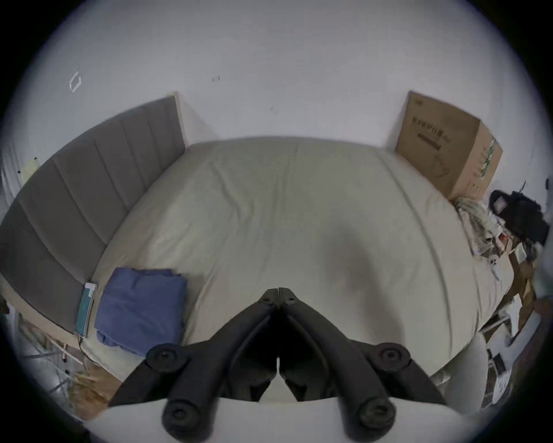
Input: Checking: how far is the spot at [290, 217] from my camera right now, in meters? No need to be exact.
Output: ~0.43 meters
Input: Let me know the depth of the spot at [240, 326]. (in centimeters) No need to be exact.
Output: ~7 centimeters
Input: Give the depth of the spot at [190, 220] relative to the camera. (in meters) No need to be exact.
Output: ~0.42 meters
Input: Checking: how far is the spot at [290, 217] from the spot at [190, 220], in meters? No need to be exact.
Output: ~0.28 meters
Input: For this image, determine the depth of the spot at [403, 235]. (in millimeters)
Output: ~383 millimeters
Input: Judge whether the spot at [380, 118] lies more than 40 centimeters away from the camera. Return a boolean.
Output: true
